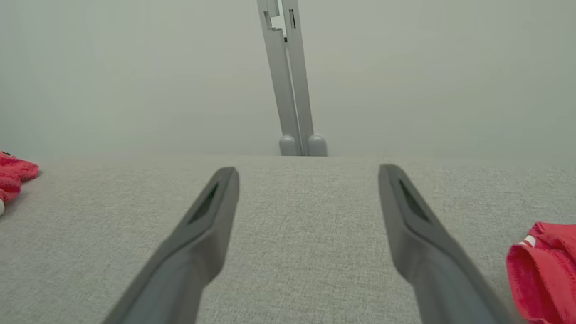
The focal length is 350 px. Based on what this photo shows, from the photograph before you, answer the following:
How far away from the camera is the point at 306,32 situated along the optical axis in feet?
2.178

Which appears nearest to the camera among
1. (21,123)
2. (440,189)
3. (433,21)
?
(440,189)

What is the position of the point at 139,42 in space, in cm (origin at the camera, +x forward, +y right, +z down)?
(77.4, -32.9, -26.6)

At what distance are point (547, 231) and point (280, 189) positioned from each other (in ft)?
0.754

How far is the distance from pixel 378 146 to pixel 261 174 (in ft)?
1.326

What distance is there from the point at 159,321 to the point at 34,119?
45.68 inches

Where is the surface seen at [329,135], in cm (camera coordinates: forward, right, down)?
(76.2, 9.1, -5.7)

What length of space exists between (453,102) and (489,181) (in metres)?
0.362

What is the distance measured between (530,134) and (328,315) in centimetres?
61.2

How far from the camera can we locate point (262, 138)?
31.93 inches

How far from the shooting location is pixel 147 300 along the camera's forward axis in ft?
0.220

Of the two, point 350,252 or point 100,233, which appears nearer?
point 350,252

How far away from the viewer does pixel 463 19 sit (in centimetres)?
57.8

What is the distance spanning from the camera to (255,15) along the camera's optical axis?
0.674 metres

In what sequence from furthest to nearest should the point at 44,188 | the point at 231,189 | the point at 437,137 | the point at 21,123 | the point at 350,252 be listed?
the point at 21,123 → the point at 437,137 → the point at 44,188 → the point at 350,252 → the point at 231,189

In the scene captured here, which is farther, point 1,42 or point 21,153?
point 21,153

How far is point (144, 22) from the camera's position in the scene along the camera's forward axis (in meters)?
0.746

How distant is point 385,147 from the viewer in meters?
0.737

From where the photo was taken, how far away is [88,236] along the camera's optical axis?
0.346m

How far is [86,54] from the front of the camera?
82.8cm

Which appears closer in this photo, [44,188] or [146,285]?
[146,285]

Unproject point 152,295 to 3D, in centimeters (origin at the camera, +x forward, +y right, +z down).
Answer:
(6.8, -2.6, 2.5)

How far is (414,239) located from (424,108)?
25.51 inches
